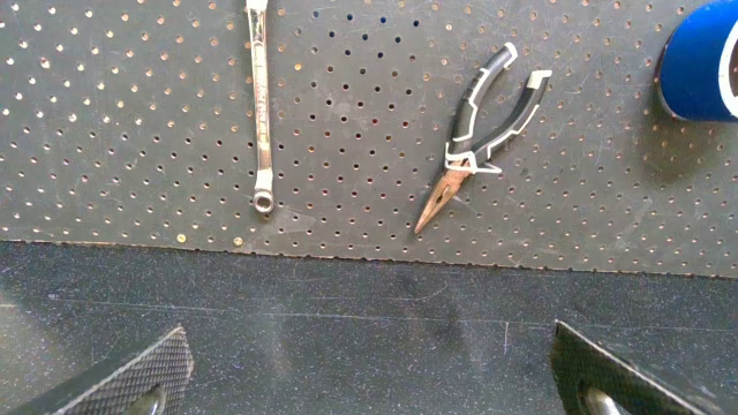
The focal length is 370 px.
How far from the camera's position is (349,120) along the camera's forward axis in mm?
314

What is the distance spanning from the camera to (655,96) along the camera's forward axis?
31.4 centimetres

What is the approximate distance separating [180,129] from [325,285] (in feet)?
0.592

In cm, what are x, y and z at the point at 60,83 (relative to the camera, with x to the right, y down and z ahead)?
(-23.9, -9.9, 29.5)

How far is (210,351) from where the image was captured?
26.3 cm

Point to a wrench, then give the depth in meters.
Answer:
(262, 115), 0.302 meters

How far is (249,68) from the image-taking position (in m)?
0.296

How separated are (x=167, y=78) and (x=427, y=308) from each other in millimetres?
282

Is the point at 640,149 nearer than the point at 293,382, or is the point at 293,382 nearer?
the point at 293,382

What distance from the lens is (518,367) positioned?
269 millimetres

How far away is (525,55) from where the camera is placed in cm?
30.0

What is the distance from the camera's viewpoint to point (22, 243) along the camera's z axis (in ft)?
1.115

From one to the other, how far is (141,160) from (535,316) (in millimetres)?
361

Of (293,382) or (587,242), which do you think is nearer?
(293,382)

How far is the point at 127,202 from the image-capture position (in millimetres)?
333

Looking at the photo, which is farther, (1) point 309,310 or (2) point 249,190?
(2) point 249,190

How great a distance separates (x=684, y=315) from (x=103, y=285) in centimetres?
50.2

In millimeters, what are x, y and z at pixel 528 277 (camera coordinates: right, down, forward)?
(162, 66, 359)
